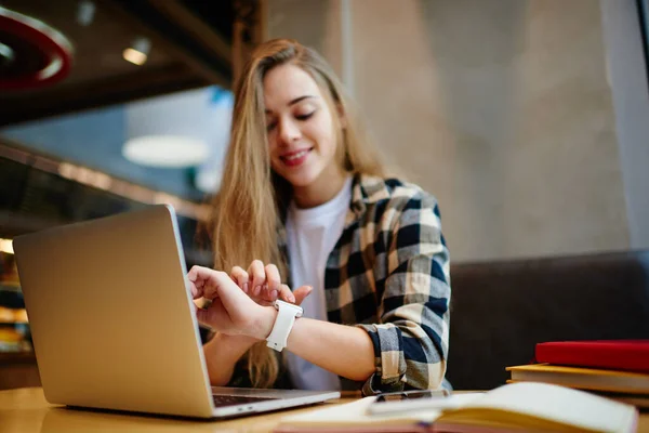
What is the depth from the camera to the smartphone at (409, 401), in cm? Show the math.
Opposite edges: (369, 406), (450, 399)
Physical span parallel to the image plane ≈ 7.4 cm
Span in the image = sqrt((450 - 369)^2 + (406 - 399)^2) = 81 px
Focal length ≈ 530 px
Distance = focal length * physical span / span in the image = 530 * 7.4 / 81 = 48.4 cm
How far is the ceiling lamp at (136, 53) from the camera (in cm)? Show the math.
Opposite edges: (143, 37), (133, 64)
Physical span parallel to the image plane ≈ 22.5 cm
Span in the image = sqrt((143 - 133)^2 + (64 - 37)^2) = 29 px
Distance = focal length * physical span / span in the image = 530 * 22.5 / 29 = 411.2 cm
